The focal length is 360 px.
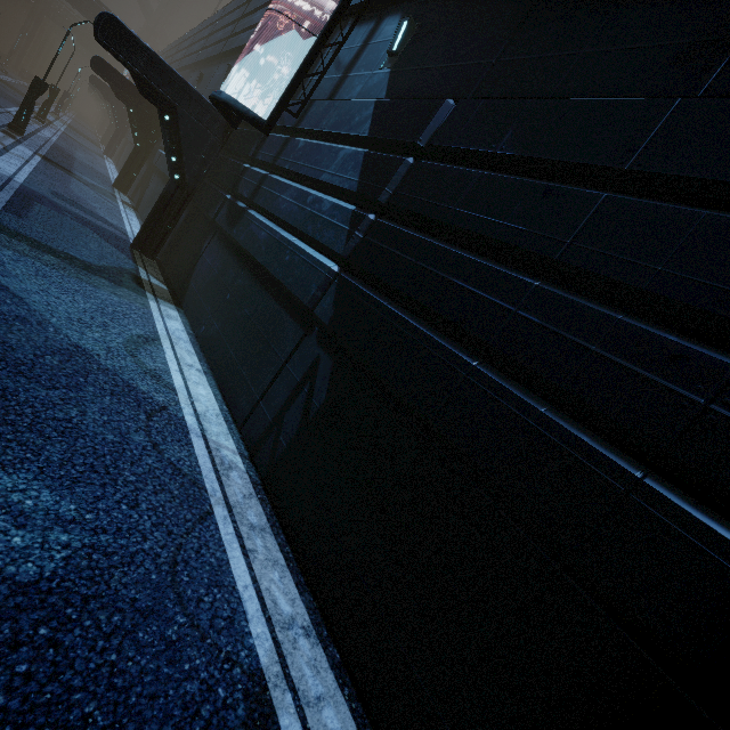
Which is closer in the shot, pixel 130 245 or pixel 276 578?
pixel 276 578

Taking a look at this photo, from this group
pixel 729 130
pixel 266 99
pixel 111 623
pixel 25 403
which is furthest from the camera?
pixel 266 99

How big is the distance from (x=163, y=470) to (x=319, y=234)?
13.6 feet

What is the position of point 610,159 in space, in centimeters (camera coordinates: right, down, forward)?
(222, -186, 330)

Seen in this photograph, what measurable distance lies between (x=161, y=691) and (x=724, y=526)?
371 centimetres

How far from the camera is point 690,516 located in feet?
7.26

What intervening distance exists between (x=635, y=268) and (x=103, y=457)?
5252 millimetres

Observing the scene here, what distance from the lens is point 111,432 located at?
420cm

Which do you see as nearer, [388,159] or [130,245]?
[388,159]

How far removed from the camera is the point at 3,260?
598 cm

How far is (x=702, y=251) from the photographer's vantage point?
8.64 ft

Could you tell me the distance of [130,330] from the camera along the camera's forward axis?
21.9ft

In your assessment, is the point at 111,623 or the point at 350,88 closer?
the point at 111,623

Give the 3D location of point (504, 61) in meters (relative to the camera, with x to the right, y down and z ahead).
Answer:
(1.89, -4.12, 4.95)

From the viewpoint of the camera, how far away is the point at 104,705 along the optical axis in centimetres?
222

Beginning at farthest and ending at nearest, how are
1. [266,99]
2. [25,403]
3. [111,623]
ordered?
[266,99], [25,403], [111,623]

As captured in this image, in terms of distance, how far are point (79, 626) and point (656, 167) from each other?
18.3ft

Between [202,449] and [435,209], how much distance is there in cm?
439

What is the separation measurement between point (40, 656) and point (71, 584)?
49 centimetres

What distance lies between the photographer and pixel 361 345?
452 cm

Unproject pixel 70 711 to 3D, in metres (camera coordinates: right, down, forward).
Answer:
(-1.71, 2.01, 2.12)

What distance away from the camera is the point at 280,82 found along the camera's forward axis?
10695 millimetres

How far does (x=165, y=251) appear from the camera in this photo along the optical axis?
40.1 ft
